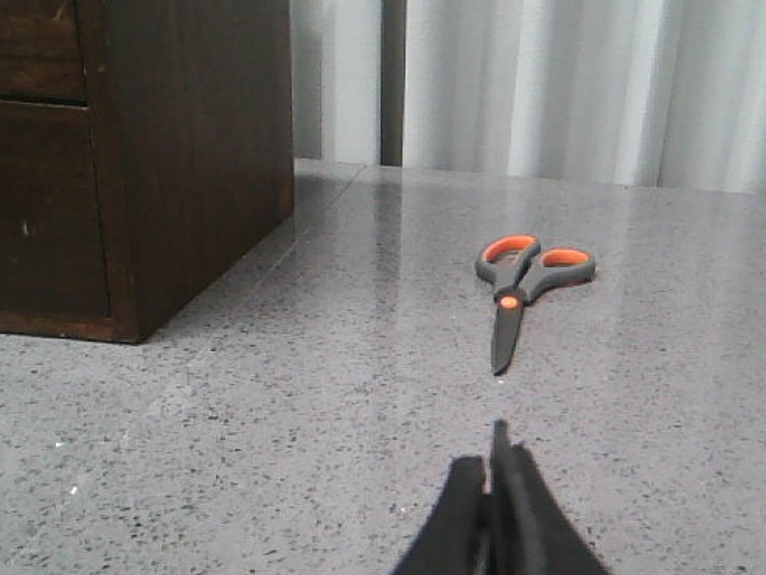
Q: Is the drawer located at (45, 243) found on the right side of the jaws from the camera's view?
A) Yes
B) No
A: B
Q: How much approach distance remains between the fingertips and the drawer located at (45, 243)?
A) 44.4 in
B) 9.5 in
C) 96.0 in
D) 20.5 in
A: B
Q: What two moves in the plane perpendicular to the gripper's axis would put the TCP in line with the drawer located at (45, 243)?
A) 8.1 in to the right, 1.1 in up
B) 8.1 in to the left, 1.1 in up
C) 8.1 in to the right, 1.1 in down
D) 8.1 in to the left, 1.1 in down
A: D
